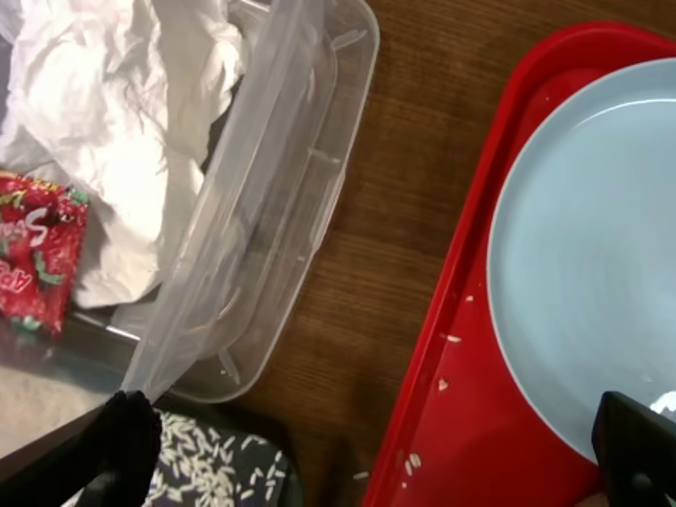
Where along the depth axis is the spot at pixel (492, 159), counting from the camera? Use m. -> 0.196 m.
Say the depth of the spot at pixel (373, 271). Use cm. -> 21.0 cm.
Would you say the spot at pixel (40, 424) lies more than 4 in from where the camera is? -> Yes.
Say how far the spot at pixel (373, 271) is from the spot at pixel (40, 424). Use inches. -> 6.3 in.
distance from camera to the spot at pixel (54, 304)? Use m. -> 0.181 m.
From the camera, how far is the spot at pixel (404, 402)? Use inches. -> 7.8 in.
